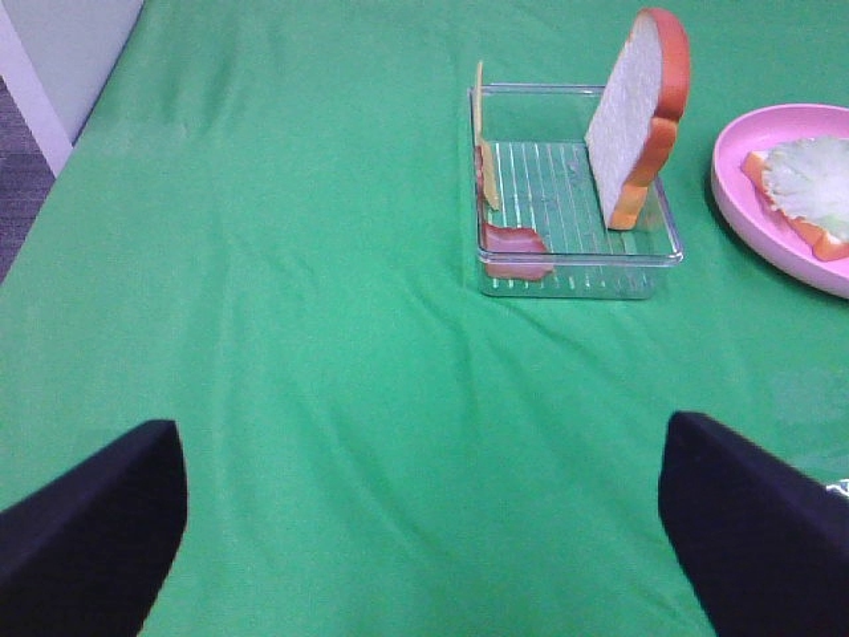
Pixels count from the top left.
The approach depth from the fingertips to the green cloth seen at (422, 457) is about 22.2 cm.
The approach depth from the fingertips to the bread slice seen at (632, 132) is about 36.8 cm.
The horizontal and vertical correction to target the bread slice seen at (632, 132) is 15.3 cm right and 1.2 cm up.
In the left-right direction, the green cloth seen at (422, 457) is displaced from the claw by 0.4 cm right.
